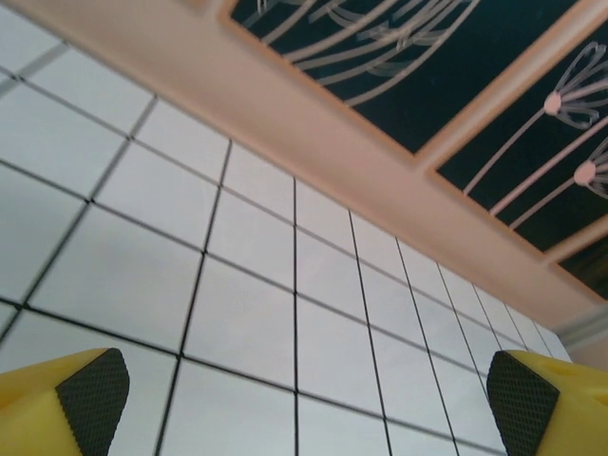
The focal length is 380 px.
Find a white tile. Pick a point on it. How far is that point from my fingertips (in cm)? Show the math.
Where the fingertips would meet: at (307, 367), depth ≈ 9.4 cm
White tile: at (121, 279), depth ≈ 26.9 cm
Ahead = object depth − fingertip depth = 26.9 − 9.4 = 17.5 cm
Right of the fingertips ≈ -13.2 cm
Down from the fingertips ≈ 0.1 cm
Straight-line distance = √(ahead² + right² + down²) = √(17.5² + (-13.2)² + 0.1²) = 21.9 cm
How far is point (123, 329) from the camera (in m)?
0.25
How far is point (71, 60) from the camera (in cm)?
38.5
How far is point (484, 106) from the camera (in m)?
0.50
